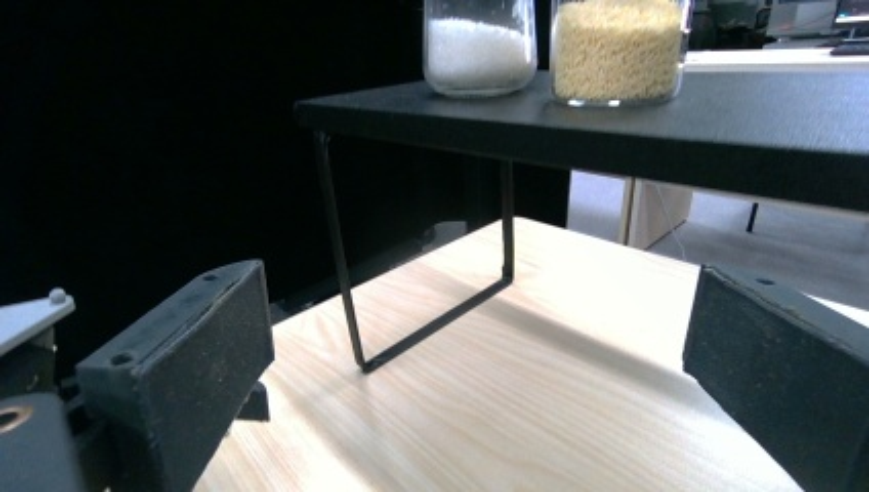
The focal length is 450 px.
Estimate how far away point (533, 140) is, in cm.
17.6
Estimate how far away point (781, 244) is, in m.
1.829
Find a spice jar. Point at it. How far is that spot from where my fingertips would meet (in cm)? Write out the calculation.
Where the fingertips would meet: pixel (469, 272), depth ≈ 11.2 cm
Spice jar: pixel (478, 31), depth ≈ 23.5 cm
Forward = object depth − fingertip depth = 23.5 − 11.2 = 12.3 cm
Right of the fingertips ≈ 1.5 cm
Down from the fingertips ≈ -12.0 cm
Total distance = √(forward² + right² + down²) = √(12.3² + 1.5² + (-12.0)²) = 17.2 cm
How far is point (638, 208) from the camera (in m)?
1.739
